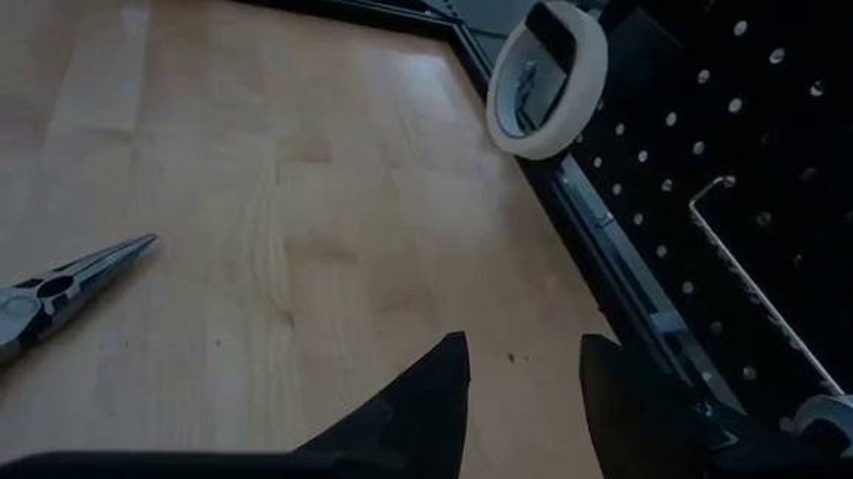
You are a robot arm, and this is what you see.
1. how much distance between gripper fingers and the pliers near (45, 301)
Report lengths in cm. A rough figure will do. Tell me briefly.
23 centimeters in a straight line.
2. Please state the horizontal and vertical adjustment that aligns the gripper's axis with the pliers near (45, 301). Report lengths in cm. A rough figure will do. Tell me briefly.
Shift 20 centimeters to the left and 3 centimeters down.
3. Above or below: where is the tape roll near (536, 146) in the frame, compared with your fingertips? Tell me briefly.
The tape roll near (536, 146) appears above the fingertips in the frame.
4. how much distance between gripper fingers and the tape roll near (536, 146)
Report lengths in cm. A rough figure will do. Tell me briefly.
23 centimeters in a straight line.
